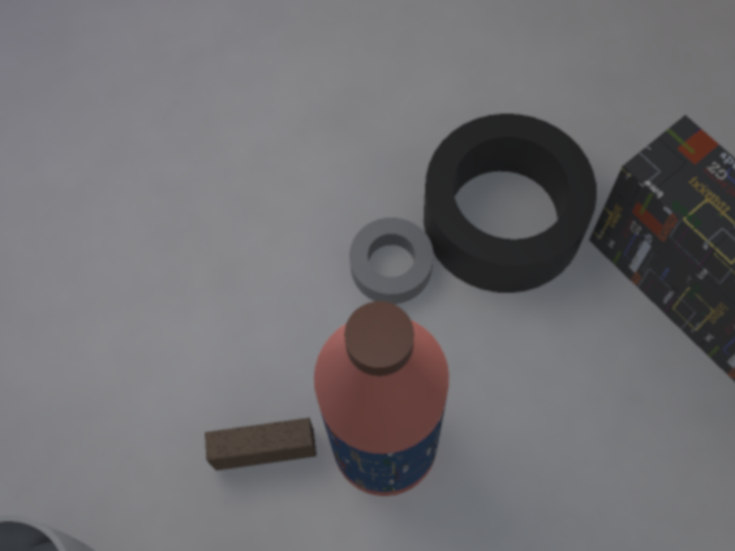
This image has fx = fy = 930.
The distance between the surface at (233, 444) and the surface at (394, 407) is 17.0 cm.
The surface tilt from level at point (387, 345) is 0°.
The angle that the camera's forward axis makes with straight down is 23°.
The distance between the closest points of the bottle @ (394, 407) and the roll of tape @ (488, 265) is 9.0 cm.
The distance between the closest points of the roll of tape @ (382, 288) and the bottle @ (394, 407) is 6.2 cm.
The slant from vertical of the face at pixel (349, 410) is 26°.
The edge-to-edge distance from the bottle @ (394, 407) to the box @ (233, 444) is 1.1 cm.
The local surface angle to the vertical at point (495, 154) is 0°.
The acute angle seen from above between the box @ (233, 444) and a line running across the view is 7°.
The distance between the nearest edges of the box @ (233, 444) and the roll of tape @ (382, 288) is 9.7 cm.
